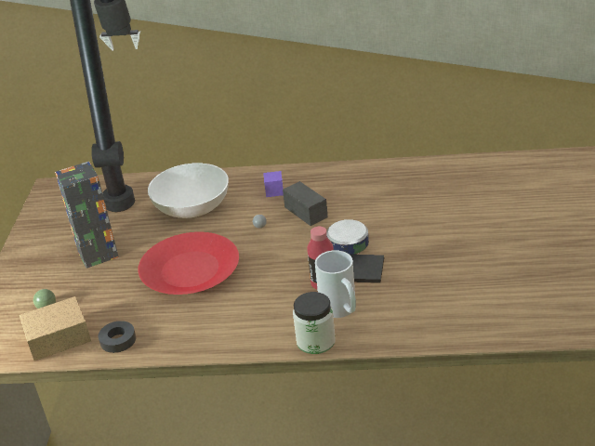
Of the block @ (273,184) and the box @ (55,328), the camera is closer to the box.
Between pixel (314,375) and the tile @ (367,268), the one that lies farther from the camera is pixel (314,375).
The vector from the tile @ (367,268) to the box @ (55,328) has a length of 2.0 feet.
Of pixel (112,72) and pixel (73,6), the camera is farther from pixel (112,72).
Measured from the camera, the farther of pixel (483,213) and pixel (237,69) is pixel (237,69).
The camera depth at pixel (371,268) is 6.0 feet.
The range from the camera to pixel (95,155) is 6.6 feet.
